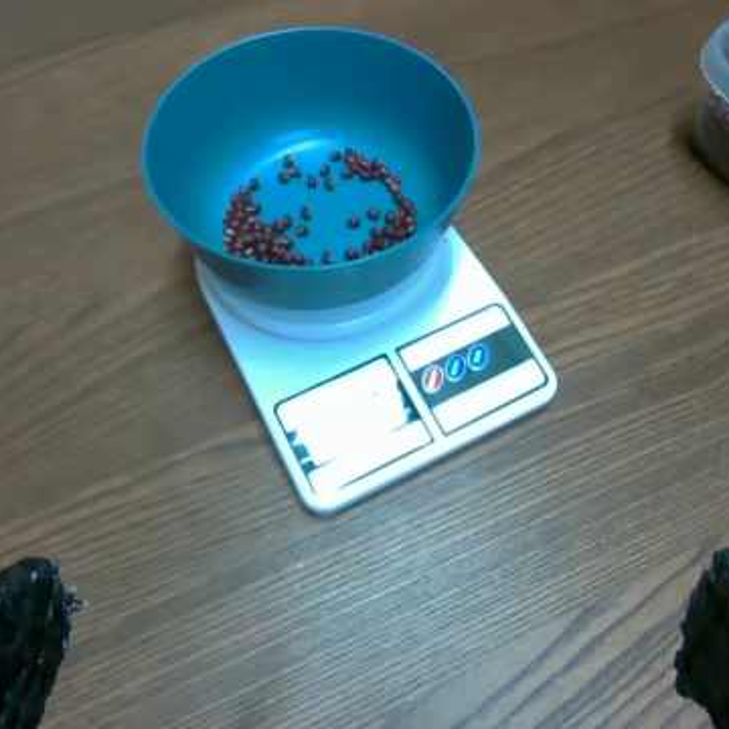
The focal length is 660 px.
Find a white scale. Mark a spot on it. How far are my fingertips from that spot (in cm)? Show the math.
Where the fingertips would meet: pixel (380, 598), depth ~ 9.5 cm
White scale: pixel (391, 375), depth ~ 35.6 cm
Ahead = object depth - fingertip depth = 35.6 - 9.5 = 26.1 cm
Right of the fingertips ~ 0.3 cm
Down from the fingertips ~ -2.9 cm
Straight-line distance = sqrt(ahead**2 + right**2 + down**2) = sqrt(26.1**2 + 0.3**2 + (-2.9)**2) = 26.3 cm
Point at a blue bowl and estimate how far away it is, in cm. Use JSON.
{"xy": [306, 92], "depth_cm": 38.9}
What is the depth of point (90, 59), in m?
0.52
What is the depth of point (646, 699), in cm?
30.0
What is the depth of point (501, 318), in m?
0.37
